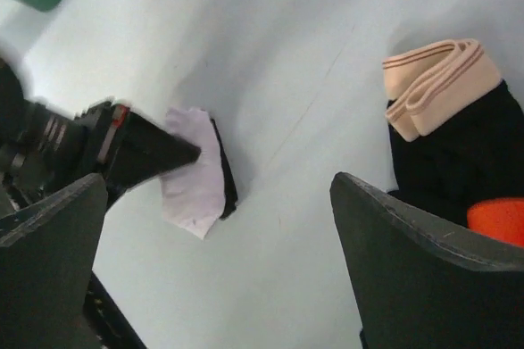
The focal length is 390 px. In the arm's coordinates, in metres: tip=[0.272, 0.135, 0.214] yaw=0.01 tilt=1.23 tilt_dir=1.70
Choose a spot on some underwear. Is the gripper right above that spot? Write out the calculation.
Underwear: pixel (195, 179)
Spot straight below the gripper: (297, 227)
Gap right in the image ~ -0.091 m
Gap up in the image ~ 0.047 m
Image right, in the arm's axes = (cos(yaw), sin(yaw)) = (cos(0.01), sin(0.01)) = (1.000, 0.010)
Image up, in the arm's axes = (-sin(yaw), cos(yaw)) = (-0.010, 1.000)
Move = gap right * image right + gap up * image up = -0.091 * (1.000, 0.010) + 0.047 * (-0.010, 1.000) = (-0.091, 0.046) m
Target = tip + move = (0.272, 0.135) + (-0.091, 0.046) = (0.181, 0.181) m
Distance to move = sqrt((-0.091)**2 + 0.046**2) = 0.102 m
Lined up (within 0.02 m)? 0.102 >= 0.02, so no
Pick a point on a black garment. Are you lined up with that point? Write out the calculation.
Black garment: pixel (463, 153)
Spot straight below the gripper: (297, 227)
Gap right in the image ~ 0.125 m
Gap up in the image ~ 0.043 m
Image right, in the arm's axes = (cos(yaw), sin(yaw)) = (cos(0.01), sin(0.01)) = (1.000, 0.010)
Image up, in the arm's axes = (-sin(yaw), cos(yaw)) = (-0.010, 1.000)
Move = gap right * image right + gap up * image up = 0.125 * (1.000, 0.010) + 0.043 * (-0.010, 1.000) = (0.125, 0.044) m
Target = tip + move = (0.272, 0.135) + (0.125, 0.044) = (0.397, 0.179) m
Distance to move = sqrt(0.125**2 + 0.044**2) = 0.133 m
Lined up (within 0.02 m)? 0.133 >= 0.02, so no
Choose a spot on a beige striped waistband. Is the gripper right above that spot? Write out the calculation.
Beige striped waistband: pixel (432, 77)
Spot straight below the gripper: (297, 227)
Gap right in the image ~ 0.113 m
Gap up in the image ~ 0.098 m
Image right, in the arm's axes = (cos(yaw), sin(yaw)) = (cos(0.01), sin(0.01)) = (1.000, 0.010)
Image up, in the arm's axes = (-sin(yaw), cos(yaw)) = (-0.010, 1.000)
Move = gap right * image right + gap up * image up = 0.113 * (1.000, 0.010) + 0.098 * (-0.010, 1.000) = (0.112, 0.099) m
Target = tip + move = (0.272, 0.135) + (0.112, 0.099) = (0.384, 0.234) m
Distance to move = sqrt(0.112**2 + 0.099**2) = 0.149 m
Lined up (within 0.02 m)? 0.149 >= 0.02, so no
